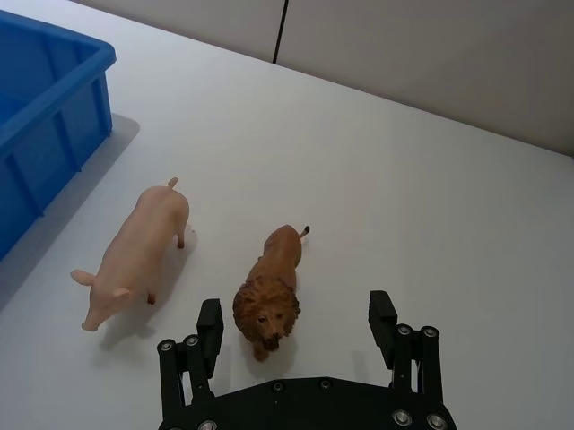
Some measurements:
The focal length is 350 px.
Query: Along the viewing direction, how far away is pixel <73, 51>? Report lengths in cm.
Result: 26.3 cm
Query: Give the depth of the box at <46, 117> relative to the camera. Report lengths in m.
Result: 0.207 m
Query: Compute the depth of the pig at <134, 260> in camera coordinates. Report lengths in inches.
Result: 7.3 in
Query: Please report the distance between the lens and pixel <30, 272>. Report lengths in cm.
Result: 21.4 cm
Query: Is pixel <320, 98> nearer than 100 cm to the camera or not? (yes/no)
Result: Yes
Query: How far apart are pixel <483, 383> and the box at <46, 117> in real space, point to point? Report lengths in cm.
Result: 31.8 cm
